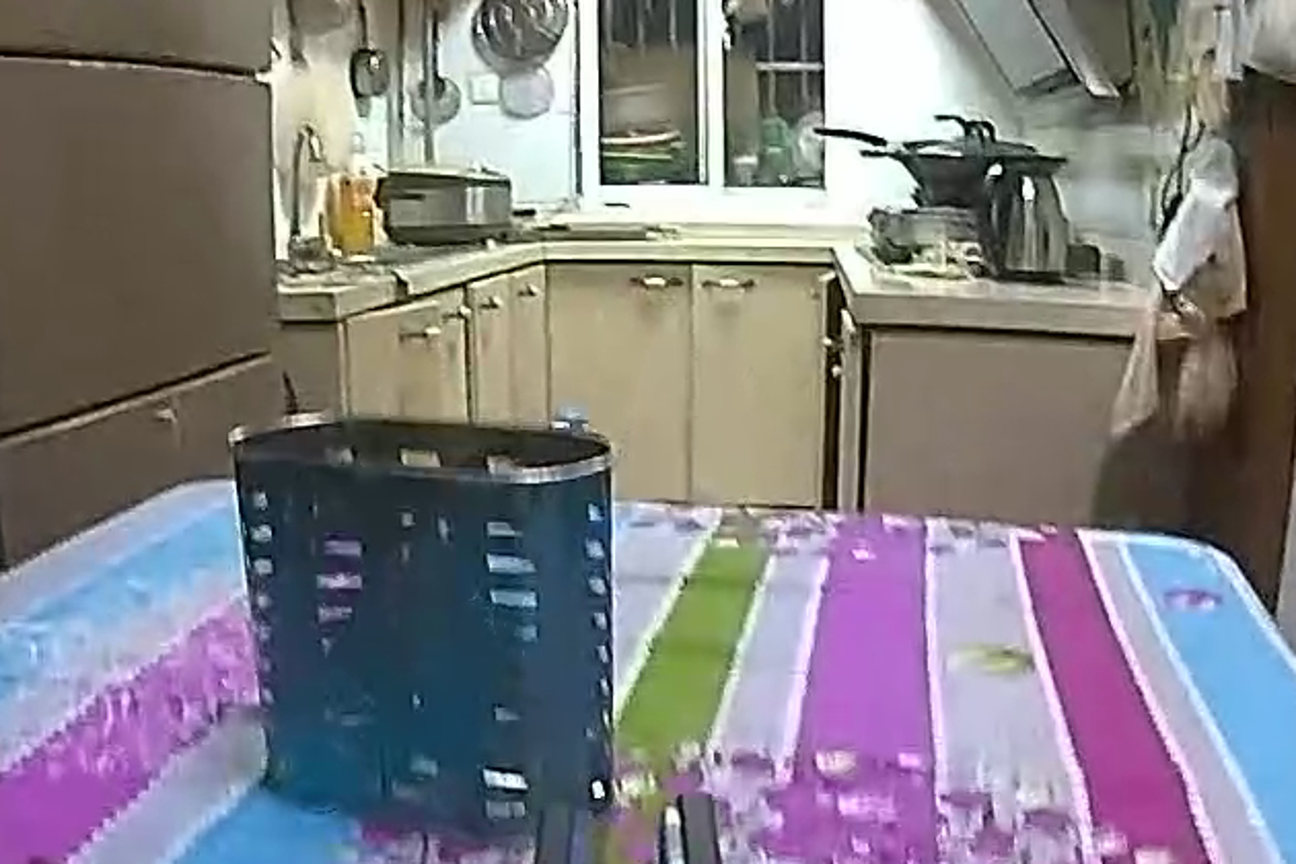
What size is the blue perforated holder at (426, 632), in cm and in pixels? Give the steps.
Actual span ≈ 16.2 cm
Edges: (422, 419), (426, 831)
Span in pixels = sqrt((426 - 422)^2 + (831 - 419)^2) = 412 px
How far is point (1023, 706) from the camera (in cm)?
56.7
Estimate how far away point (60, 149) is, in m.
1.074
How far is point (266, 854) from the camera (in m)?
0.444
